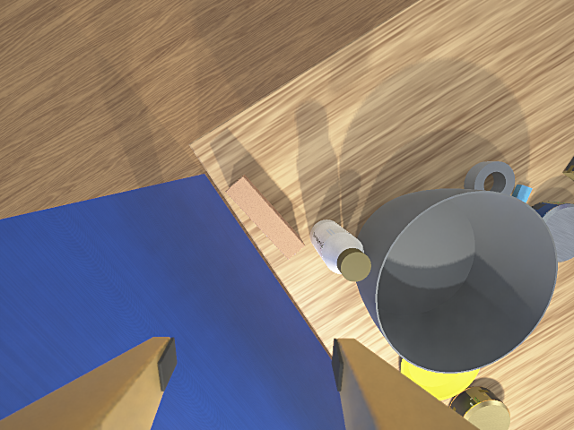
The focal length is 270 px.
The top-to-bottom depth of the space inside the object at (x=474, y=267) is 0.099 m.
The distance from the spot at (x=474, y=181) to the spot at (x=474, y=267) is 0.128 m.
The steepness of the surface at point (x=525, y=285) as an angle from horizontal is 87°.
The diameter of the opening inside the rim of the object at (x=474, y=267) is 0.204 m.
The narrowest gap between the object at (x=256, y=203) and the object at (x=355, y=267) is 0.014 m.
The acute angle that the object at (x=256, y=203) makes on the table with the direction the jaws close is 48°.
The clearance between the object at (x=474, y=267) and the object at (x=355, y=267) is 0.009 m.
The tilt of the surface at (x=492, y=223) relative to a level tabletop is 81°.
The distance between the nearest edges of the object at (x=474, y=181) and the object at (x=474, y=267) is 0.014 m.
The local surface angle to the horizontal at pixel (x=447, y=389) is 34°.
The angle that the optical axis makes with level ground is 77°.
